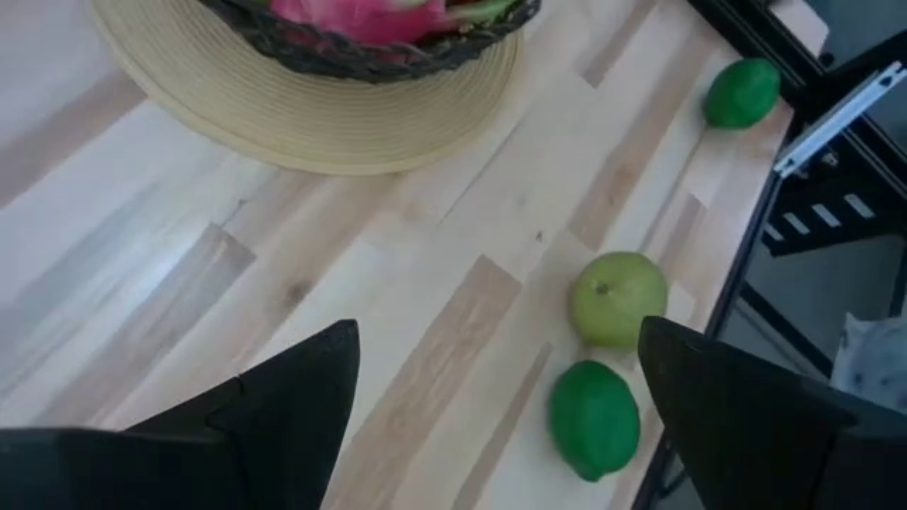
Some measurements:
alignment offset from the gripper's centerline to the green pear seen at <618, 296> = right by 11.4 cm, down by 9.4 cm
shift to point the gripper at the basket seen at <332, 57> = left by 9.0 cm, up by 7.7 cm
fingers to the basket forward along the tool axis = 21.5 cm
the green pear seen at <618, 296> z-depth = 35.7 cm
